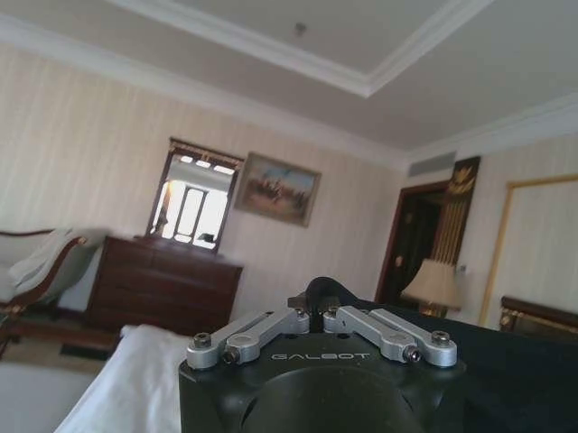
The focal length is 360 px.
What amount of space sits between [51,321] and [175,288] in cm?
104.5

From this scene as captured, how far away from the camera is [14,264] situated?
9.102 ft

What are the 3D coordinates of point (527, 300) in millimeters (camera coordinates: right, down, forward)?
(1440, 487, 2152)

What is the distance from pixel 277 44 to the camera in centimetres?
264.7

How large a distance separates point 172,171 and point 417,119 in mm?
2290

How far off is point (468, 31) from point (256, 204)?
7.669ft

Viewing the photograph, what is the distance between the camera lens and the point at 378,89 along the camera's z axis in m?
2.716

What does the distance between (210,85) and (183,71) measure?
276mm

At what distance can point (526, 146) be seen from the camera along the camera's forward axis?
247.2cm

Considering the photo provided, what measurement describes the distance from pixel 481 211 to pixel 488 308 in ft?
2.447

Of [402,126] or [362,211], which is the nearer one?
[402,126]

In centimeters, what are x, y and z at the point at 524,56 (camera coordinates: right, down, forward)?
(129.4, -91.6, 196.3)

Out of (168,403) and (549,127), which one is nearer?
(168,403)

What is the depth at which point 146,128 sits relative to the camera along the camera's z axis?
339.1cm

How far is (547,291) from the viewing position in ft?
6.719

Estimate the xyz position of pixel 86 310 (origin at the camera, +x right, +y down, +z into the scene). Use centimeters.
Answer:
(-164.5, 72.1, 283.3)

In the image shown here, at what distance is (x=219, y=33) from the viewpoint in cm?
257.6

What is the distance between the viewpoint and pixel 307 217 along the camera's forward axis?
3.761 meters

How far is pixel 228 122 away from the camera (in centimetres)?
358.0

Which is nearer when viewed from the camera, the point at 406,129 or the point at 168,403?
the point at 168,403

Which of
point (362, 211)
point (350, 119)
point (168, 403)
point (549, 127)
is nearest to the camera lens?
point (168, 403)

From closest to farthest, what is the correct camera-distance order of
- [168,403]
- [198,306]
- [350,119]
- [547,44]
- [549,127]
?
[168,403]
[547,44]
[549,127]
[198,306]
[350,119]

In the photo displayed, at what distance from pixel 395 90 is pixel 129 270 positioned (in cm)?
253.9
